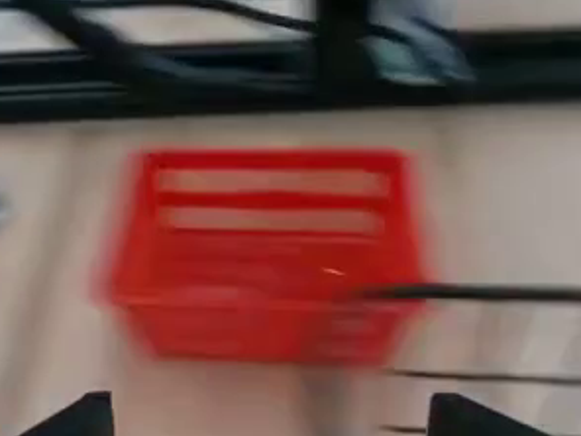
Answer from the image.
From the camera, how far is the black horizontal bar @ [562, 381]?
30 centimetres
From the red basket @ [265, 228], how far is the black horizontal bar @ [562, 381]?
17 centimetres
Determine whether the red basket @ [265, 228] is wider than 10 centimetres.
yep
